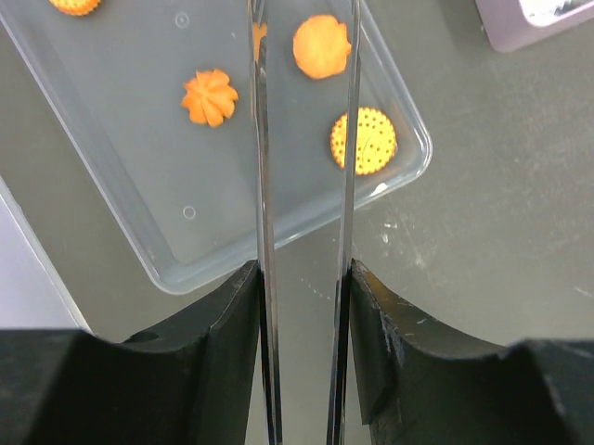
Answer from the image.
- How far off is the tray at column 174, row 178 from whoever took this picture?
- That's 0.298 m.
- Is the width of the orange flower-shaped cookie at column 211, row 97 above 0.065 m? (Y/N)
- N.
- Tell me the distance between the camera and the orange flower-shaped cookie at column 211, row 97.
- The orange flower-shaped cookie at column 211, row 97 sits about 0.269 m away.
- How far is the tray at column 174, row 178 from the orange flower-shaped cookie at column 211, row 97?
- Approximately 0.074 m.
